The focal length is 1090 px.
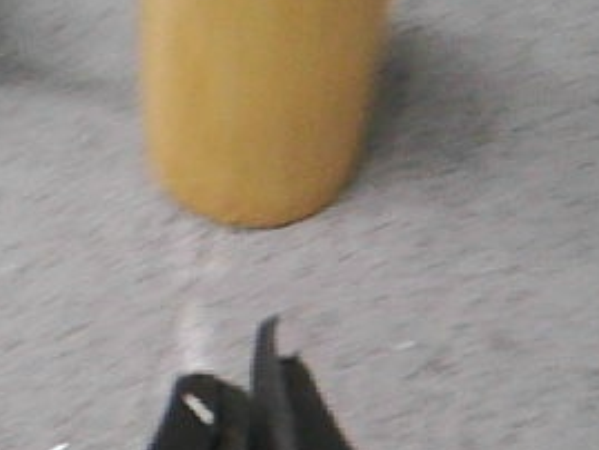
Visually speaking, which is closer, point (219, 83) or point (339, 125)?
point (219, 83)

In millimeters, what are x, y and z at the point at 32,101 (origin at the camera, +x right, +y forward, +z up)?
(-102, 412, 47)

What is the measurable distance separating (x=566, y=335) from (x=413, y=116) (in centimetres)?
10.2

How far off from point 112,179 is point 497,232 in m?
0.138

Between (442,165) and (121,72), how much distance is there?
129mm

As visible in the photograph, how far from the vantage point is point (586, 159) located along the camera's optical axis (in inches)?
16.21

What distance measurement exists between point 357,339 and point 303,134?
0.069 meters

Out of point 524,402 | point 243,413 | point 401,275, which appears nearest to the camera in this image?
point 243,413

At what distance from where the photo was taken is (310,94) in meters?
0.334

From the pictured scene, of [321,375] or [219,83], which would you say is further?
[321,375]

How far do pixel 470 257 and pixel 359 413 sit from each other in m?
0.072

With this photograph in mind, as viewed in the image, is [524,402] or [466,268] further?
[466,268]

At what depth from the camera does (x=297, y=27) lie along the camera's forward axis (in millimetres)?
306

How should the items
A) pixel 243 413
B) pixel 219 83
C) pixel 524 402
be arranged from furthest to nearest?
pixel 524 402 → pixel 219 83 → pixel 243 413

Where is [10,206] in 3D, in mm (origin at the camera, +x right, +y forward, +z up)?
(-102, 383, 7)

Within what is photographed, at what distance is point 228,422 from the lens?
0.330 ft

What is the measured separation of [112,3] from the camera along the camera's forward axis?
0.446m

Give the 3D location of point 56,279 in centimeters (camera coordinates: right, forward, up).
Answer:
(-8.2, 36.7, -1.8)

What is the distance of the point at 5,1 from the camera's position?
0.443m

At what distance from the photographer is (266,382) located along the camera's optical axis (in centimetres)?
11.1

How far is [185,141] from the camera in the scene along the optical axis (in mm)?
354

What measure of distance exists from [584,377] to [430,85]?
0.427 ft

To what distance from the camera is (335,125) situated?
1.166ft
